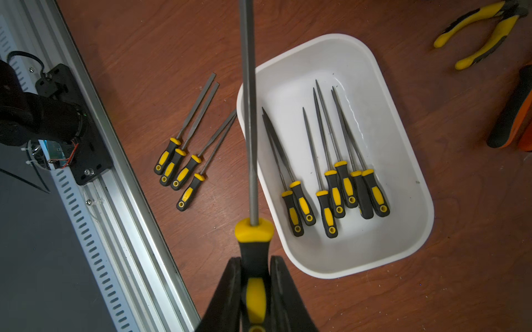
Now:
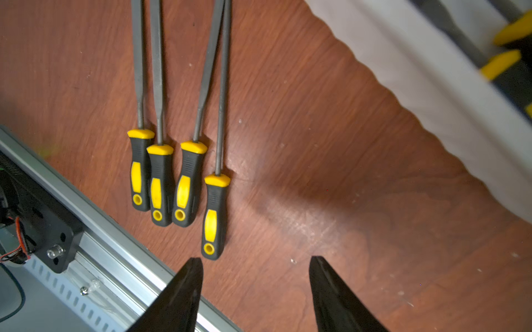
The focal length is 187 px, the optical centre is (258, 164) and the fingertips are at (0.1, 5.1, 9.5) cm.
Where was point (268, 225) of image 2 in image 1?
[211, 206]
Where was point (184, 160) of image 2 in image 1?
[189, 162]
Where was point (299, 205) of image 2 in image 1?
[227, 203]
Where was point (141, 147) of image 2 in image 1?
[173, 146]
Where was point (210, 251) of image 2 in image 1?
[181, 205]
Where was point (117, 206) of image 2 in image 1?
[140, 165]
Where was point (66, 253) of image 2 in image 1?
[94, 175]
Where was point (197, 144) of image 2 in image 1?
[198, 158]
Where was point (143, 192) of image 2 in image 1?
[163, 166]
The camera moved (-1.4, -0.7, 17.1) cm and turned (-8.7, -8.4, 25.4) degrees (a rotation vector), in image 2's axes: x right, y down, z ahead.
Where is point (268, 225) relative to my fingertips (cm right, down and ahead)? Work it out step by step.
Same point in image 1: (211, 206)
Lens distortion: small
Corrected for the turn = (211, 206) rotated by (8.7, 8.4, -25.4) degrees = (255, 187)
Shift in y = 187 - 225 = -38 px
Pixels from centre = 187 - 164 = 23 px
Depth = (focal length * move down - pixels from centre * move ahead) / shift = (187 * (-0.7) - 23 * 17.1) / (-38) = (-130.9 - 393.3) / (-38) = -524.2 / (-38) = 13.8 cm
Right of the camera ~ 0.7 cm
Down from the camera ~ 4.2 cm
From the fingertips = (right, down, depth) - fingertips = (0.7, 4.2, 13.8) - (0.1, 5.1, 9.5) = (0.6, -0.9, 4.3) cm
Between the fingers? no
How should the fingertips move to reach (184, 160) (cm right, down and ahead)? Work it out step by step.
Same point in image 1: (189, 162)
Lens distortion: small
Corrected for the turn = (189, 162) rotated by (8.7, 8.4, -25.4) degrees = (217, 158)
Shift in x = 217 - 184 = 33 px
Pixels from centre = 217 - 258 = -41 px
Depth = (focal length * move right - pixels from centre * move ahead) / shift = (187 * (-1.4) - (-41) * 17.1) / 33 = (-261.8 - (-701.1)) / 33 = 439.3 / 33 = 13.3 cm
Right of the camera = (x - centre x) * depth / focal length = (184 - 258) * 13.3 / 187 = -5.3 cm
Down from the camera = (y - centre y) * depth / focal length = (160 - 164) * 13.3 / 187 = -0.3 cm
From the fingertips = (right, down, depth) - fingertips = (-5.3, -0.3, 13.3) - (0.1, 5.1, 9.5) = (-5.4, -5.4, 3.8) cm
Between the fingers? no
